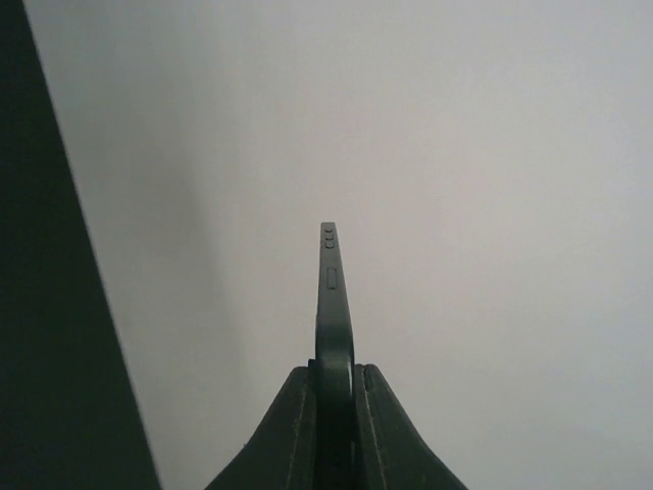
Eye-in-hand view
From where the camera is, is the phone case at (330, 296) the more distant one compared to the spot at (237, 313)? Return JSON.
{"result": false}
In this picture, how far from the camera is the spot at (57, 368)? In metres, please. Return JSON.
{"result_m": 0.497}
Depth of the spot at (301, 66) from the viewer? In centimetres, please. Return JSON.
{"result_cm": 55.2}
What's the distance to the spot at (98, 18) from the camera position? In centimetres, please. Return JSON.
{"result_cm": 60.0}
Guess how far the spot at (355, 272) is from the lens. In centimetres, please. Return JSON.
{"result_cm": 55.3}
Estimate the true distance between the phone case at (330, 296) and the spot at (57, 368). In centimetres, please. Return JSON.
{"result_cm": 53.2}
